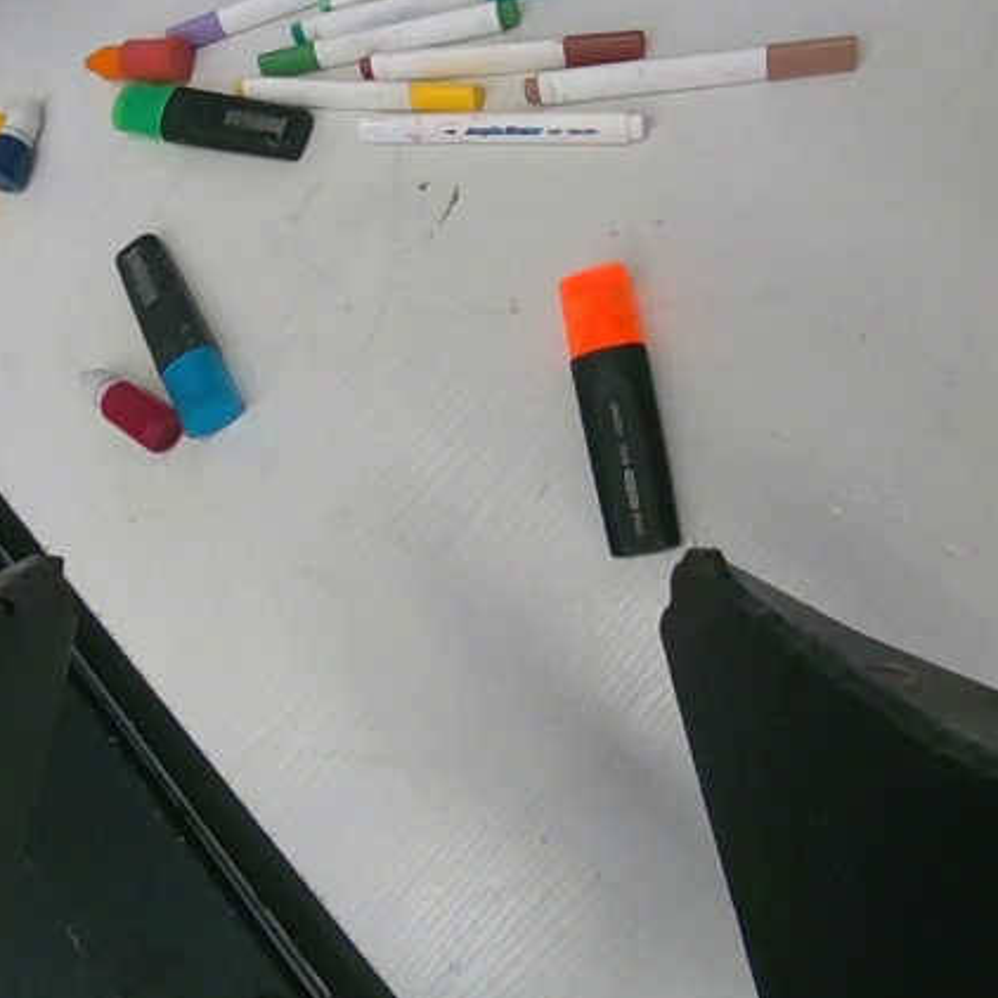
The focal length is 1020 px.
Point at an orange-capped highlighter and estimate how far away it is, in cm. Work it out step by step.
Position in the image: (599, 306)
Opposite edges: (591, 267), (646, 553)
Span in pixels = sqrt((646 - 591)^2 + (553 - 267)^2) = 291 px
Physical span: about 10.6 cm
Depth = focal length * physical span / span in pixels = 1020 * 10.6 / 291 = 37.2 cm
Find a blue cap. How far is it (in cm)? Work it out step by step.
Position in the image: (202, 393)
Opposite edges: (183, 354), (220, 428)
Span in pixels = sqrt((220 - 183)^2 + (428 - 354)^2) = 83 px
Physical span: about 3.6 cm
Depth = focal length * physical span / span in pixels = 1020 * 3.6 / 83 = 44.2 cm
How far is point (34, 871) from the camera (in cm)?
43.0
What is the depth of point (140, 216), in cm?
49.2
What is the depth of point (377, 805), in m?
0.376
